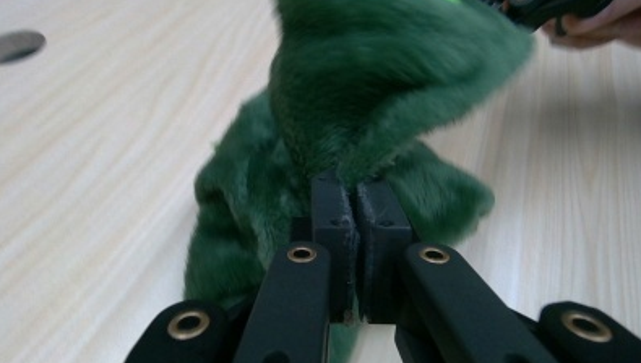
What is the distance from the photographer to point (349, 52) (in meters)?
0.10

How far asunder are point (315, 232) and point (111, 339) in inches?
5.61

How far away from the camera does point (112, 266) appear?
0.600ft

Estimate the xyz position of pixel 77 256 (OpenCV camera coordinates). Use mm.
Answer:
(-130, 40, 185)

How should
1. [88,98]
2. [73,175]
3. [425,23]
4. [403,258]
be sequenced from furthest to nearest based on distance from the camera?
[88,98] > [73,175] > [425,23] > [403,258]

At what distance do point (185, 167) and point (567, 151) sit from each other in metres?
0.26

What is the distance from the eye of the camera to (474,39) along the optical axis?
9.6 cm

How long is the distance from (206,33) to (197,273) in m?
0.23

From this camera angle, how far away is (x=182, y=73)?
278mm

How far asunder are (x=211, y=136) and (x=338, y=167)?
158 millimetres

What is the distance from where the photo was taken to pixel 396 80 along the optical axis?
0.320 feet

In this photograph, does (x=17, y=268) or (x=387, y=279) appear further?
(x=17, y=268)

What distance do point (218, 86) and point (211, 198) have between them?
0.14 m

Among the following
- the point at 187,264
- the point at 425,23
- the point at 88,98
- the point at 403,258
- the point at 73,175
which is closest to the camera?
the point at 403,258

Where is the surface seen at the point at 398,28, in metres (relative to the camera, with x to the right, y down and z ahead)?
(0.021, -0.041, 0.094)

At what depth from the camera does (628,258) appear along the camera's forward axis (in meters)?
0.20

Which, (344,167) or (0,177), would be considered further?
(0,177)

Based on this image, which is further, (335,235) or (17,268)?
(17,268)

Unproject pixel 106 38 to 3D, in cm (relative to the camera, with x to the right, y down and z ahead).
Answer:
(-18.8, -12.6, 30.1)

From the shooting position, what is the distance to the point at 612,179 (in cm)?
23.4

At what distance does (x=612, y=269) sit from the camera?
196mm

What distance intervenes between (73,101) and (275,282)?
269 millimetres

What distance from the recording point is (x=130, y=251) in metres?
0.19
